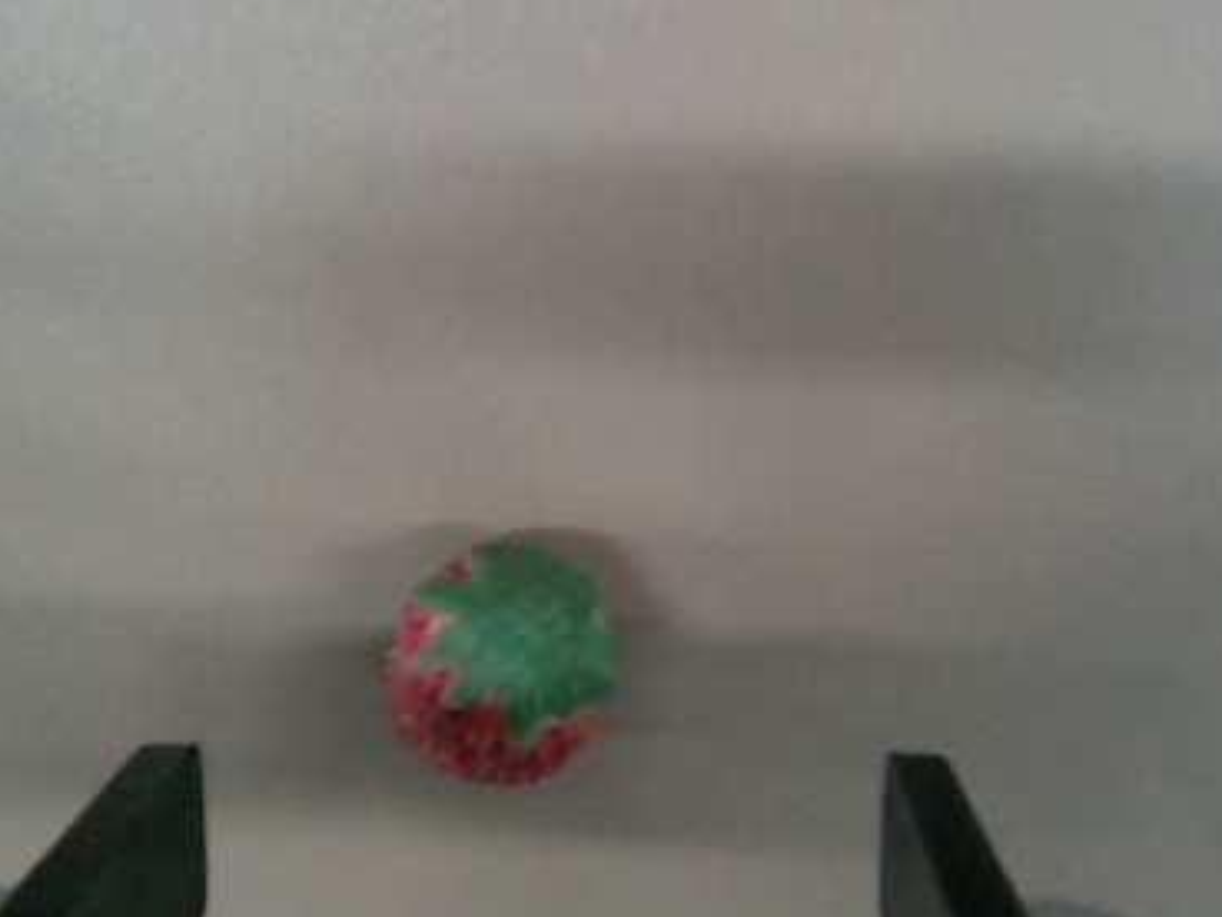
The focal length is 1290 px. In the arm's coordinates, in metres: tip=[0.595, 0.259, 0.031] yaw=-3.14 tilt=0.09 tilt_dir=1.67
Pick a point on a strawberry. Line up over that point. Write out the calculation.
Strawberry: pixel (503, 666)
Spot straight below the gripper: (558, 746)
Gap right in the image: about -0.007 m
Gap up in the image: about 0.013 m
Image right, in the arm's axes = (cos(yaw), sin(yaw)) = (cos(-3.14), sin(-3.14)) = (-1.000, -0.002)
Image up, in the arm's axes = (-sin(yaw), cos(yaw)) = (0.002, -1.000)
Move = gap right * image right + gap up * image up = -0.007 * (-1.000, -0.002) + 0.013 * (0.002, -1.000) = (0.007, -0.013) m
New position = tip + move = (0.595, 0.259) + (0.007, -0.013) = (0.602, 0.246) m
Length of the move = sqrt(0.007^2 + (-0.013)^2) = 0.015 m
Lined up before the move (within 0.02 m)? 0.015 < 0.02, so yes
